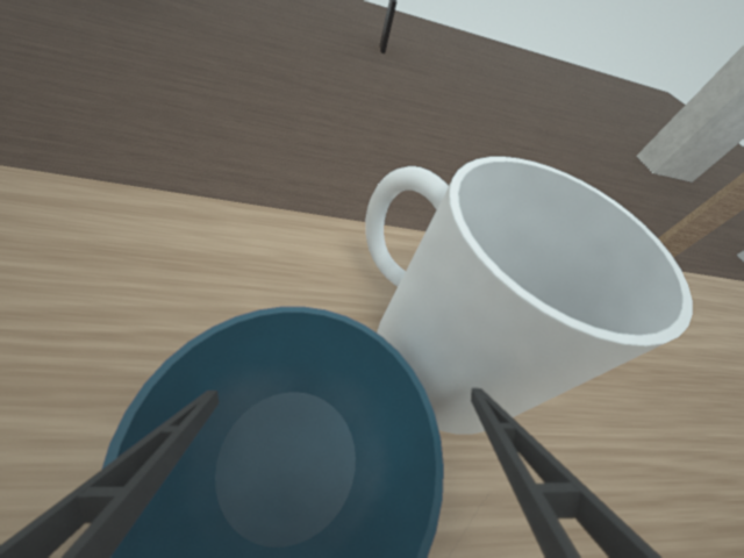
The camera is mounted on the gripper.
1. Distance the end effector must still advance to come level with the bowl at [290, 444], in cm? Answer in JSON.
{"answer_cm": 1.4}
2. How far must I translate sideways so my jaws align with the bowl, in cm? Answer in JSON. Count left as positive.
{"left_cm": 2.5}
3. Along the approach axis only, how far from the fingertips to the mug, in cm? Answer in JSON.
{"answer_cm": 5.6}
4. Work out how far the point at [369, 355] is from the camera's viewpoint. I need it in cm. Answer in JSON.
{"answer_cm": 14.3}
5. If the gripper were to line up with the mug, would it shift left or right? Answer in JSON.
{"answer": "right"}
